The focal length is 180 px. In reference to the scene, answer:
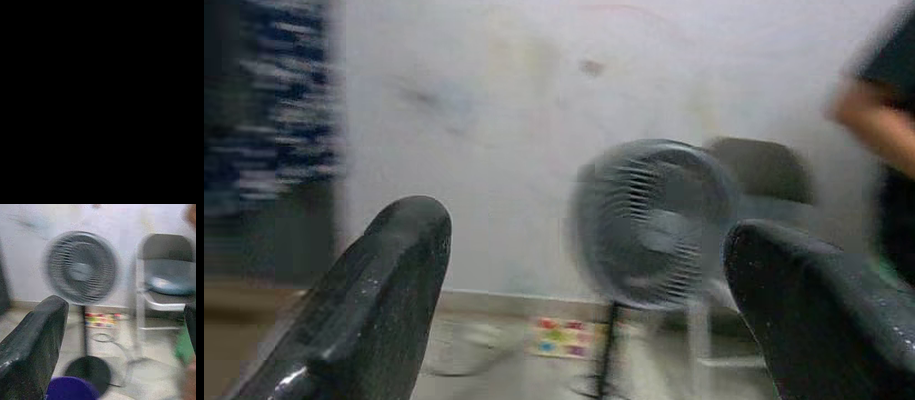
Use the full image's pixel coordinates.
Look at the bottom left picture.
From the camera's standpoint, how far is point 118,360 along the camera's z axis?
3.541 feet

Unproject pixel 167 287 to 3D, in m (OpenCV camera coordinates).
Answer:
(0.390, -0.078, 0.975)

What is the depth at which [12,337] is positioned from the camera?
63 mm

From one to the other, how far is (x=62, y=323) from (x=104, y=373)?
959 mm

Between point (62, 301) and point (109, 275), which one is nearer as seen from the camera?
point (62, 301)

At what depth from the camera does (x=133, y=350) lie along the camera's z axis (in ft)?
3.743

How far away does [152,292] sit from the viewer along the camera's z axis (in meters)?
1.024

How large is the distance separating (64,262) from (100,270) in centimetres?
12.3

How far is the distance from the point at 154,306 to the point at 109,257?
45.3cm

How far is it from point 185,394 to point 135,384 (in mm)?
244

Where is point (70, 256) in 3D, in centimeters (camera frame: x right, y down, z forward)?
(-9.0, -15.2, 60.7)

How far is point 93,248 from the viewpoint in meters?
0.597

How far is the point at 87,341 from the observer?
34.09 inches

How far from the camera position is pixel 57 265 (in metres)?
0.619

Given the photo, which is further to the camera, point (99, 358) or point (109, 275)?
point (99, 358)

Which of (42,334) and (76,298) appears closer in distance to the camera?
(42,334)

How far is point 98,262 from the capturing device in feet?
1.997
